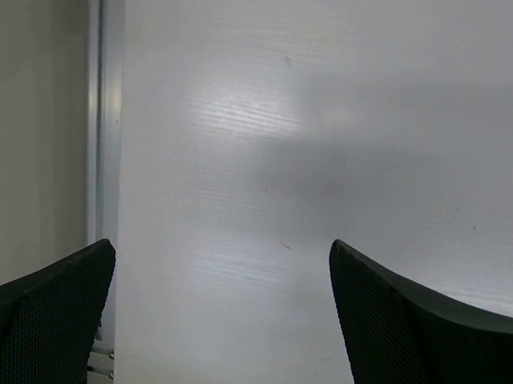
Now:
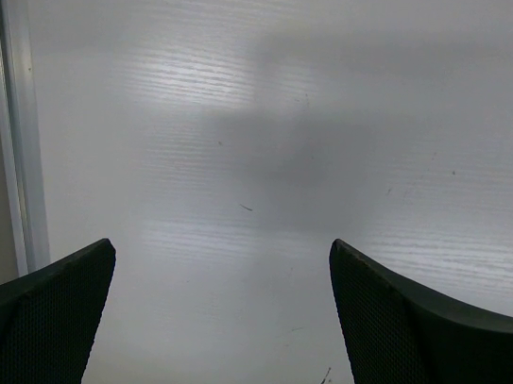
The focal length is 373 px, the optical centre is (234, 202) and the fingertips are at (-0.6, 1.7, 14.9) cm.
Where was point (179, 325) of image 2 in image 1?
[217, 346]
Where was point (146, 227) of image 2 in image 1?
[198, 256]
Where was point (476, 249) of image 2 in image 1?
[498, 300]
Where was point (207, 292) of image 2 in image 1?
[245, 318]
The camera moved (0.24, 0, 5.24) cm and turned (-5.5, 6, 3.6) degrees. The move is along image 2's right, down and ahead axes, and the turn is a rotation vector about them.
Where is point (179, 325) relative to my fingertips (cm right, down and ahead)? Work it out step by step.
In image 1: (217, 346)
Lens distortion: small
With the camera's turn undone = (217, 346) rotated by (5.5, -6, -3.6) degrees = (187, 309)
Parallax in y = 309 - 325 = -16 px
Pixels from centre = 309 - 202 = 107 px
Depth = (focal length * move down - pixels from centre * move ahead) / parallax = (373 * 0 - 107 * 5.24) / (-16) = (0 - 560.68) / (-16) = -560.68 / (-16) = 35.0 cm
Right of the camera = (x - centre x) * depth / focal length = (179 - 234) * 35.0 / 373 = -5.2 cm
Down from the camera = (y - centre y) * depth / focal length = (325 - 202) * 35.0 / 373 = 11.5 cm
Offset = (right, down, depth) - fingertips = (-5.2, 11.5, 35.0) - (-0.6, 1.7, 14.9) = (-4.6, 9.8, 20.1) cm
Between the fingers? no
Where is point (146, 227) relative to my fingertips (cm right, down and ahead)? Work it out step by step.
In image 1: (198, 256)
Lens distortion: small
With the camera's turn undone = (198, 256) rotated by (5.5, -6, -3.6) degrees = (161, 224)
Parallax in x = 161 - 146 = 15 px
Pixels from centre = 161 - 234 = -73 px
Depth = (focal length * move right - pixels from centre * move ahead) / parallax = (373 * 0.24 - (-73) * 5.24) / 15 = (89.52 - (-382.52)) / 15 = 472.04 / 15 = 31.5 cm
Right of the camera = (x - centre x) * depth / focal length = (146 - 234) * 31.5 / 373 = -7.4 cm
Down from the camera = (y - centre y) * depth / focal length = (227 - 202) * 31.5 / 373 = 2.1 cm
Offset = (right, down, depth) - fingertips = (-7.4, 2.1, 31.5) - (-0.6, 1.7, 14.9) = (-6.8, 0.4, 16.6) cm
Between the fingers? no
